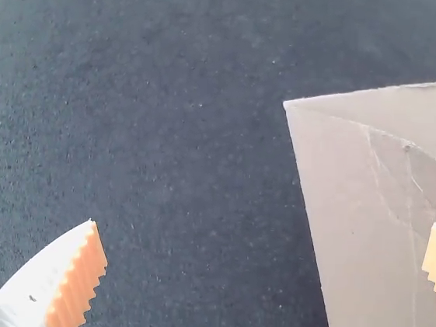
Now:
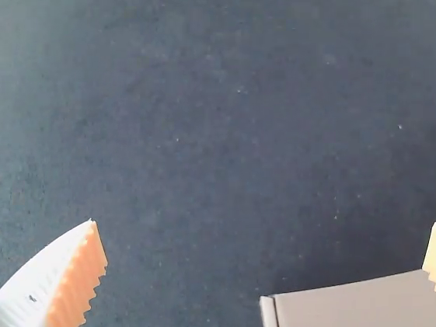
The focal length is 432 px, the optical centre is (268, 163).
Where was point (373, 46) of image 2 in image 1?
[412, 40]
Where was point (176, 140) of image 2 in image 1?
[199, 104]
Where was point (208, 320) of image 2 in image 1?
[224, 323]
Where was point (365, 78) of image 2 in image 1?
[404, 72]
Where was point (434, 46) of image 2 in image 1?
out of view
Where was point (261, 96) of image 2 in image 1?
[298, 71]
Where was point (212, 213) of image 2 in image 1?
[237, 198]
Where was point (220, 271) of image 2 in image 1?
[241, 267]
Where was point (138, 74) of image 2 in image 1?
[158, 21]
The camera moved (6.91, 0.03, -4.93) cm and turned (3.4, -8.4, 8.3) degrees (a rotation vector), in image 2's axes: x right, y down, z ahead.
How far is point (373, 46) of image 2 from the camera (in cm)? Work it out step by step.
In image 1: (412, 40)
Lens distortion: too large to triangulate
Depth by eye ≈ 41.1 cm
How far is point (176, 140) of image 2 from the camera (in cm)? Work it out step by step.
In image 1: (199, 104)
Lens distortion: small
Corrected for the turn = (199, 104) rotated by (-3.4, 8.4, -8.3) degrees = (257, 136)
Disparity in x = 257 - 176 = 81 px
Pixels from centre = 257 - 268 = -11 px
Depth = (focal length · move right - pixels from centre · move ahead) / disparity = (432 · 6.91 - (-11) · (-4.93)) / 81 = (2985.12 - 54.23) / 81 = 2930.89 / 81 = 36.2 cm
